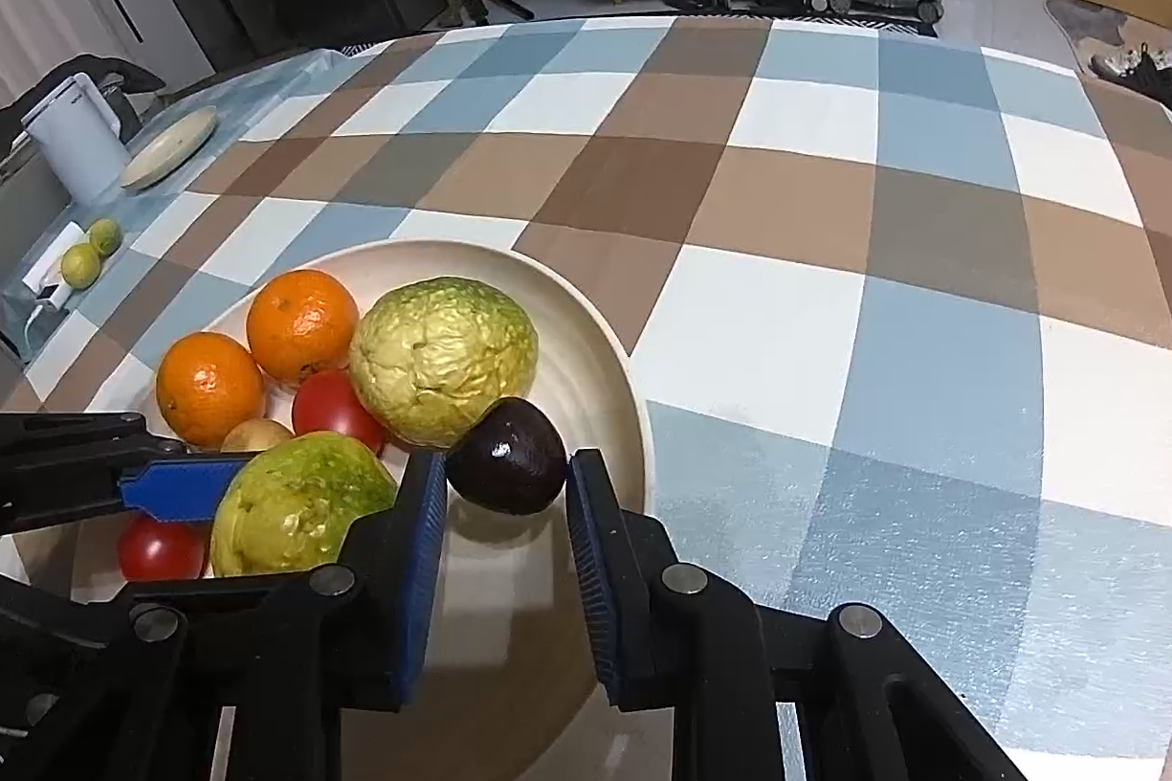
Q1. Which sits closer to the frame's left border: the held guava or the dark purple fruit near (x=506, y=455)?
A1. the held guava

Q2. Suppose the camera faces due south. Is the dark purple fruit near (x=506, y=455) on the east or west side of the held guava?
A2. west

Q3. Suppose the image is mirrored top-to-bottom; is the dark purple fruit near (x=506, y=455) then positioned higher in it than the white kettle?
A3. yes

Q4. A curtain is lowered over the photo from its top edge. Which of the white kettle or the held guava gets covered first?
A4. the white kettle

